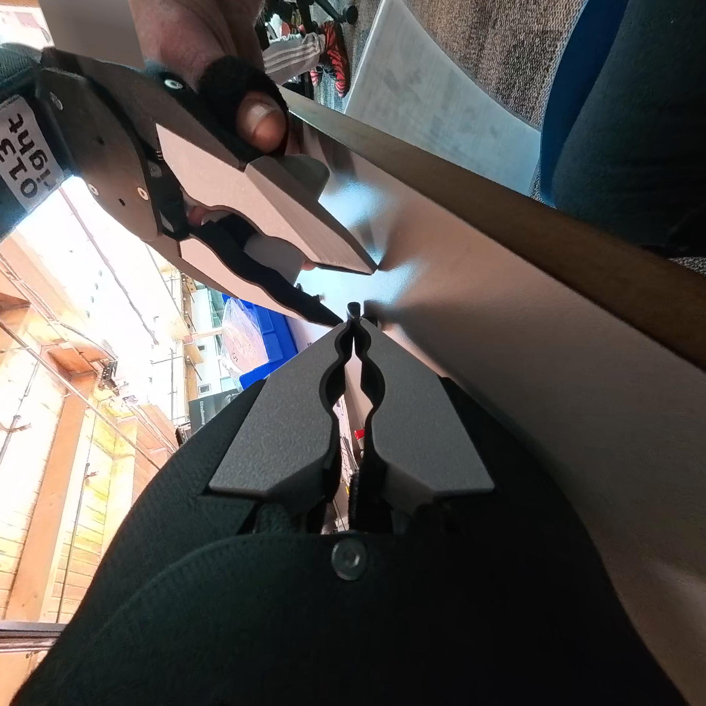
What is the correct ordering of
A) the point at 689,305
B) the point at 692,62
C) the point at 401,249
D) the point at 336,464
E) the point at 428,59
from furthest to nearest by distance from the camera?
the point at 428,59 > the point at 692,62 > the point at 401,249 > the point at 336,464 > the point at 689,305

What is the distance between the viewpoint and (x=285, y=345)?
0.51 meters

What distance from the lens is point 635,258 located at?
0.06 metres

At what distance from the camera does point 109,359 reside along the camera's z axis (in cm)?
441.1

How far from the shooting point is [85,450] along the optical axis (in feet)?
13.69

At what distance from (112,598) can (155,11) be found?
215mm

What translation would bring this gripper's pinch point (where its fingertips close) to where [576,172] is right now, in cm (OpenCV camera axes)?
(19.1, -13.8, 10.1)

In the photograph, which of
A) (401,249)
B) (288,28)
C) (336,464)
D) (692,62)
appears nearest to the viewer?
(336,464)

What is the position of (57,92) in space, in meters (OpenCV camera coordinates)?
(-0.120, -0.106, 0.121)

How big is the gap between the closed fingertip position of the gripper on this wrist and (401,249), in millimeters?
48

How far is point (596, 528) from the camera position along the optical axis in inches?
2.66

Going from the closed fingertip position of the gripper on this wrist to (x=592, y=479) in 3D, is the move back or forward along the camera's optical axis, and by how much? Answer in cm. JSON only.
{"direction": "back", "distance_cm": 8.6}

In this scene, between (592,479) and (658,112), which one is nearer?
(592,479)

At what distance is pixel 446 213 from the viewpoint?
8.7 centimetres

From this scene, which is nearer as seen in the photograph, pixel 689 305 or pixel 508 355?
pixel 689 305

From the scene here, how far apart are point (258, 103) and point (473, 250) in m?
0.11

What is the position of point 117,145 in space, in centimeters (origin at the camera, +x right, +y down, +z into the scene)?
(-10.1, -8.9, 12.7)

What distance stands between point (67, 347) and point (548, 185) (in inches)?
216.22

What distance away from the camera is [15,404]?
10.738 feet

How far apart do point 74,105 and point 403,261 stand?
14.9 cm

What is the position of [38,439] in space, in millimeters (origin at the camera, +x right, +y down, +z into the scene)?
(-3653, 1005, 3439)

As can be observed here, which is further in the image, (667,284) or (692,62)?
(692,62)

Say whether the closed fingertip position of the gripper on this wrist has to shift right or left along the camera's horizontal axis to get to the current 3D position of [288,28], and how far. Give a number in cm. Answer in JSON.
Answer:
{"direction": "left", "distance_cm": 38.1}

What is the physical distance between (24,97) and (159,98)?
6.8 cm

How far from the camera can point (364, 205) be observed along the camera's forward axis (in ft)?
0.45

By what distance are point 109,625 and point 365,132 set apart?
0.643ft

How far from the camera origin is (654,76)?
191mm
